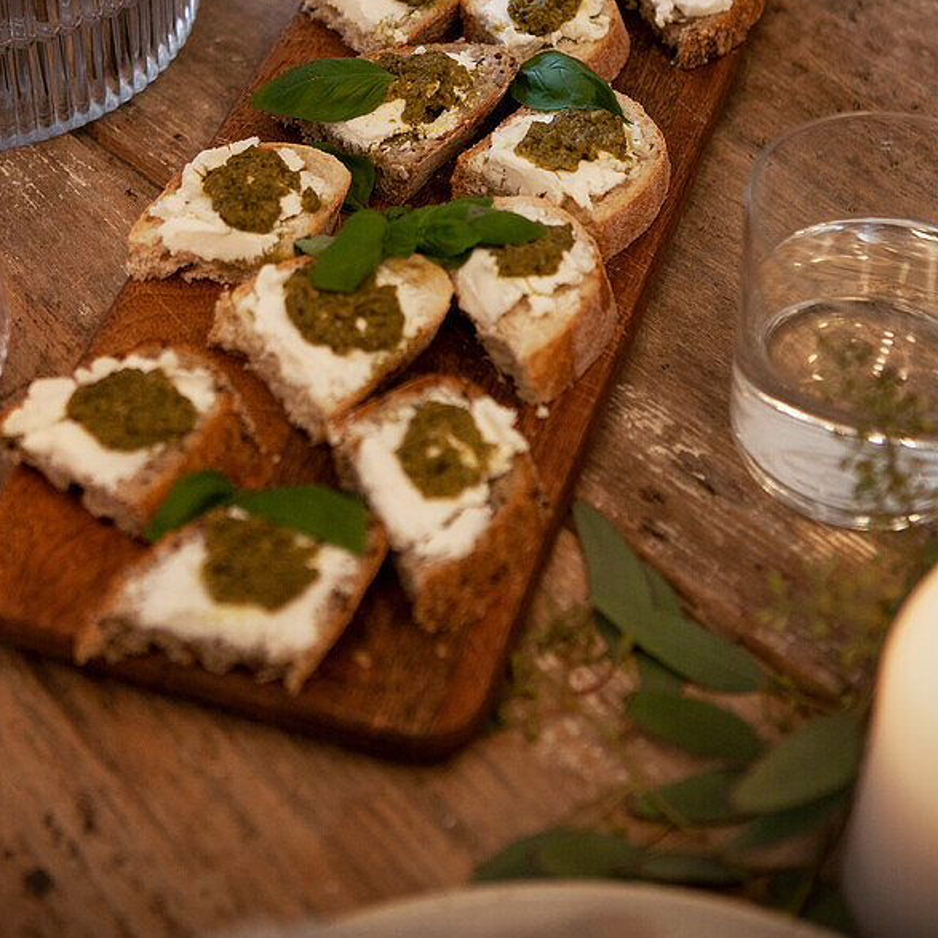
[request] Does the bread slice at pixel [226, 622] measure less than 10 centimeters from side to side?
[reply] yes
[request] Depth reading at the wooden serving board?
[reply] Relative to the camera, the wooden serving board sits at a depth of 81.1 centimeters.
